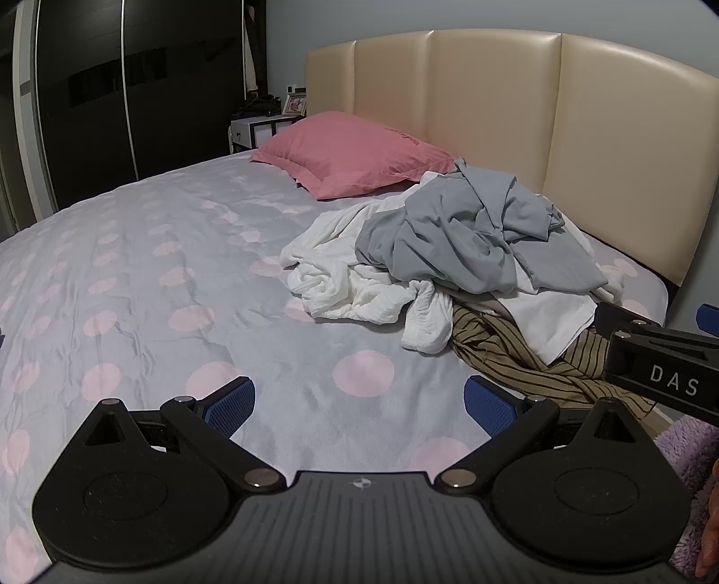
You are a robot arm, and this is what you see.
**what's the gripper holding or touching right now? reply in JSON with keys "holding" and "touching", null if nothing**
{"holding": null, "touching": null}

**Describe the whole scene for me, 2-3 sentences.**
A bedroom with a bed covered by a grey sheet with pale pink dots, against a padded beige headboard. A pink pillow lies near the headboard, next to a loose pile of white, grey and brown striped fabric. Behind the bed are a glossy black wardrobe and a small bedside table, and the black gripper with blue pads is in the foreground.

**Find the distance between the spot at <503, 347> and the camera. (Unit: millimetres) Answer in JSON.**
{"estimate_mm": 381}

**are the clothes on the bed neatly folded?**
No, they're in a loose pile.

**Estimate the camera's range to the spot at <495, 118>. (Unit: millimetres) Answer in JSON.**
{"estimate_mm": 838}

